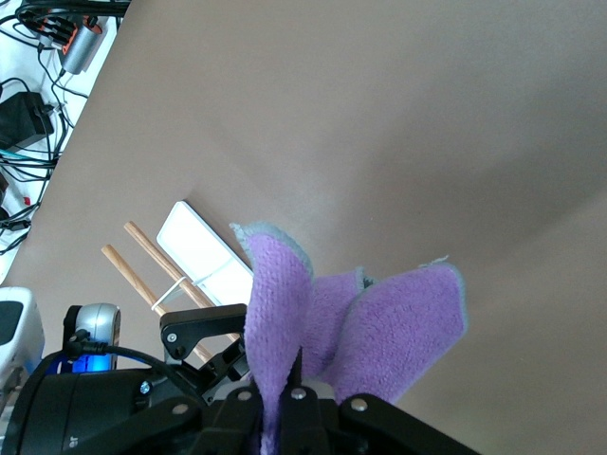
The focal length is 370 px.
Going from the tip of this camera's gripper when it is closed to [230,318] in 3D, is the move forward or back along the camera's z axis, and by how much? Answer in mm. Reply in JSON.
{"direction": "forward", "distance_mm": 135}

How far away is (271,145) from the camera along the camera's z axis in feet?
1.708

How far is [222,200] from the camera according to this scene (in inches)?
22.99

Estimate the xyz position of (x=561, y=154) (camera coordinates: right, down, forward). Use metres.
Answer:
(0.268, -0.079, 0.380)

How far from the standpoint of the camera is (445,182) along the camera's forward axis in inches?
17.17

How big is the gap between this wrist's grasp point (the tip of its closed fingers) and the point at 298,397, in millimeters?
50

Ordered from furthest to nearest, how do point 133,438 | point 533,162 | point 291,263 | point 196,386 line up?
point 533,162 > point 196,386 > point 291,263 > point 133,438

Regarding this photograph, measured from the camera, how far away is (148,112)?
0.599 meters

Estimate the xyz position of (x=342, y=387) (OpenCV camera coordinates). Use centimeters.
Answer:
(1.5, 6.5, 15.0)

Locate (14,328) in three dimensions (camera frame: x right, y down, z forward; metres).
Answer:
(-0.189, 0.065, 0.236)

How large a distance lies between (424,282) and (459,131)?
11.72 inches

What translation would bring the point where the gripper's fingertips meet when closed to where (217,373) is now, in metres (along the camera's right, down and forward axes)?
(-0.057, 0.051, 0.116)

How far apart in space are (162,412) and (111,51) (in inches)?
26.10

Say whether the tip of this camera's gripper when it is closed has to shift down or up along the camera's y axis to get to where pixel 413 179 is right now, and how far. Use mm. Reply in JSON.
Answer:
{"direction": "up", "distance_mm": 121}

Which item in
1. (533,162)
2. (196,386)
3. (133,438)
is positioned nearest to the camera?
(133,438)

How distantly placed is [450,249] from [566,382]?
8.28 inches

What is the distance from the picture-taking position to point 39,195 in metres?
0.795

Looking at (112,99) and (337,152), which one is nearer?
(337,152)

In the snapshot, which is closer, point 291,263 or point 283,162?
point 291,263

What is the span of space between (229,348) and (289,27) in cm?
39.4

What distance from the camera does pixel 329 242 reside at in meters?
0.523

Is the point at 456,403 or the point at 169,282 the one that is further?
the point at 169,282

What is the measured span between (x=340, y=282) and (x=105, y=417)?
0.176 meters

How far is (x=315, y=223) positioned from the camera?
525 millimetres

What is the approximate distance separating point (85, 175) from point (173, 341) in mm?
564

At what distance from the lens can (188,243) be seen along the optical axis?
63.3 cm

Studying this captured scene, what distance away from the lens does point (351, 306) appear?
0.574 ft
